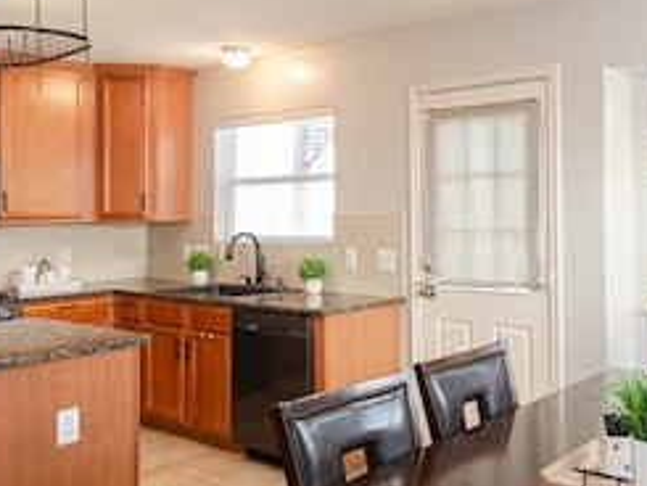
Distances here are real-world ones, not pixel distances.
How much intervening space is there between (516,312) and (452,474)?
7.08 ft

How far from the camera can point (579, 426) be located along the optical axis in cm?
208

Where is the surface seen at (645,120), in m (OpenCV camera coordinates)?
(1.55, -0.59, 3.50)

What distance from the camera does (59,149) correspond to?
5237 millimetres

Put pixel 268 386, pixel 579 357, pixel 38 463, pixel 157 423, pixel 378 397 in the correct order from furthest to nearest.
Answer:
pixel 157 423
pixel 268 386
pixel 579 357
pixel 38 463
pixel 378 397

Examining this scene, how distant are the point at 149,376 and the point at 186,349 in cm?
46

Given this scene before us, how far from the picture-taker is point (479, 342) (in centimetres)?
399

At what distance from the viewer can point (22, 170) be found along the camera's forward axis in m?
5.09

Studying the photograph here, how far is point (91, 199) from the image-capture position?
5.41 meters

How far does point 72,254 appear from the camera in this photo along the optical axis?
5716 mm

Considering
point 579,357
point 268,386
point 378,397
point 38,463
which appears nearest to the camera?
point 378,397

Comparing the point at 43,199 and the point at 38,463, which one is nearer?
the point at 38,463

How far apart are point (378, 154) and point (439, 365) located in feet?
7.71

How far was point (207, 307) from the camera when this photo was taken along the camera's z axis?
15.0ft

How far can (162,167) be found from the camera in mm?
5487

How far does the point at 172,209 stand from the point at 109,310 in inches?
31.5

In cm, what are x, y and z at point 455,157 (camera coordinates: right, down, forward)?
(72, -46, 403)

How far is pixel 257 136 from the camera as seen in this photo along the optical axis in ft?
17.2

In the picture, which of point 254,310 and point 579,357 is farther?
point 254,310

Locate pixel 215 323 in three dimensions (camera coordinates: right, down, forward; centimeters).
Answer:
(-58, 44, 454)

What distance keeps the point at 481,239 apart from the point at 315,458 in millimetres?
2400

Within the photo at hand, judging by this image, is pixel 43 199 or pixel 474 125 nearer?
pixel 474 125

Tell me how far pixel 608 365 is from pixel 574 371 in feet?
0.59
